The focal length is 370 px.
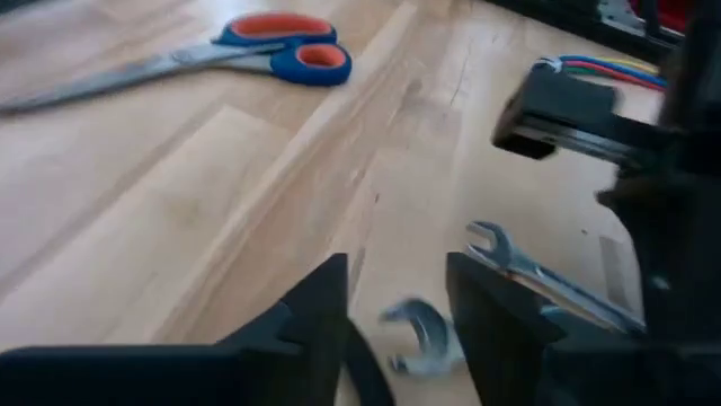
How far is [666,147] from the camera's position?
0.14 meters

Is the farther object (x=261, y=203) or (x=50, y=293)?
(x=261, y=203)

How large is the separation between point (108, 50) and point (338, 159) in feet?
0.50

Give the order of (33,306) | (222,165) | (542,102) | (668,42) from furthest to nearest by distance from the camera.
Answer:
1. (668,42)
2. (222,165)
3. (542,102)
4. (33,306)

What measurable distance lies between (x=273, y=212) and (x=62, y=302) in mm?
80

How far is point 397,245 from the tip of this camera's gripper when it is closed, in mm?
59

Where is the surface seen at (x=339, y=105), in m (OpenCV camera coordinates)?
(-0.013, -0.062, 0.229)

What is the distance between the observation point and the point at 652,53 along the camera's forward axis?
40.6cm

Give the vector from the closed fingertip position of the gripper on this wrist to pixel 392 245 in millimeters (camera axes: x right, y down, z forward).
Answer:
(4, 0, 59)

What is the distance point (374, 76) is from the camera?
0.861 ft

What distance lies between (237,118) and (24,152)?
0.09 meters

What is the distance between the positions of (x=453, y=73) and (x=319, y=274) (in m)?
0.25

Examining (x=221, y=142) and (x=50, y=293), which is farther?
(x=221, y=142)

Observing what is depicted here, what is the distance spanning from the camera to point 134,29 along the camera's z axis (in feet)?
0.76

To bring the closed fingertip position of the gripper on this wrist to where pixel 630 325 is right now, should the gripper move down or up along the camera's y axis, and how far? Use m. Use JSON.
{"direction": "down", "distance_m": 0.037}

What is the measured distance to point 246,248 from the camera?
0.490 ft

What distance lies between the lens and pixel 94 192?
5.90 inches

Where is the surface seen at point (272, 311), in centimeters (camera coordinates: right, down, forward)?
(-1.7, 2.0, 6.9)

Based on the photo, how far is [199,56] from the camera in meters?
0.22

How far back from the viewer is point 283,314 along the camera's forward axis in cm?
6.7

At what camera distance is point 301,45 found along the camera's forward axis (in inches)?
9.61

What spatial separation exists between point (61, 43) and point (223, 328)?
7.82 inches

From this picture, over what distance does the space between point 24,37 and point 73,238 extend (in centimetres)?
14.8

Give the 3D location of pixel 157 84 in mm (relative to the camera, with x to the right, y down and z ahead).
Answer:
(-114, -67, 203)

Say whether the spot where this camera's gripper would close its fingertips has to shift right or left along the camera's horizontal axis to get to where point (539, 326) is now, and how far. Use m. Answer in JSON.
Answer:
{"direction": "right", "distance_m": 0.021}

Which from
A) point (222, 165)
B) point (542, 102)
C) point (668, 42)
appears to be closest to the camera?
point (542, 102)
